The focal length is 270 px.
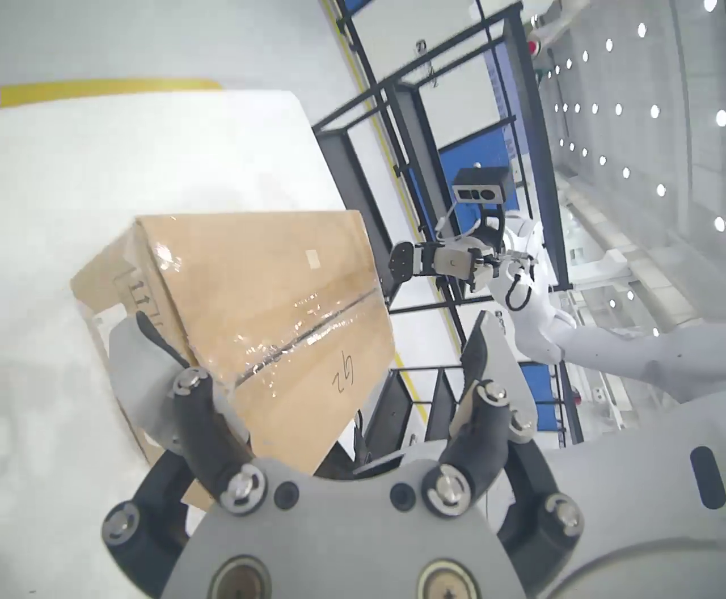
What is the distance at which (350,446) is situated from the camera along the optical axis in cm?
94.7

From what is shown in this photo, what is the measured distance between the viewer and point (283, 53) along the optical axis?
1612 millimetres

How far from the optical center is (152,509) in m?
0.068

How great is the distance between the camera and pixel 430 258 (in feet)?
1.277

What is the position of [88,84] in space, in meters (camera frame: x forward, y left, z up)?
(0.751, 0.807, 0.687)

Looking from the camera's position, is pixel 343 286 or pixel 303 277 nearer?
pixel 303 277

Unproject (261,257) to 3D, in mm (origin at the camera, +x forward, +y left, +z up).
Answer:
(232, 74, 40)

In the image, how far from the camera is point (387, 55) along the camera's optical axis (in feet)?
8.013

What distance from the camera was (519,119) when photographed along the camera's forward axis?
7.498ft

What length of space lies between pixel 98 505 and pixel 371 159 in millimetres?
2808

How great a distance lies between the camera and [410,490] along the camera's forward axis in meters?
0.057

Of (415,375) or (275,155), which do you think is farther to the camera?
(415,375)

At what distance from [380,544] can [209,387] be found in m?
0.060

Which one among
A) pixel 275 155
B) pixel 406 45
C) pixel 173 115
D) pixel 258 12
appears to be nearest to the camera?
pixel 173 115

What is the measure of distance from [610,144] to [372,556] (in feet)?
20.439

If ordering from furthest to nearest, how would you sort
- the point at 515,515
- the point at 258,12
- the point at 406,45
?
the point at 406,45 → the point at 258,12 → the point at 515,515

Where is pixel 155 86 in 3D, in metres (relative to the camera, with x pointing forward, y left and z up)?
(0.934, 0.710, 0.805)

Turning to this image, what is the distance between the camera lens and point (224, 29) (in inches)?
49.04

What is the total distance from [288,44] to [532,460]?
2.405m

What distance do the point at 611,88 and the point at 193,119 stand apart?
5.688 meters

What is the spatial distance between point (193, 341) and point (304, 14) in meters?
2.802

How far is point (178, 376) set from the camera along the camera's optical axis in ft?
0.247

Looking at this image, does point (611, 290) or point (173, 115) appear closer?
point (173, 115)
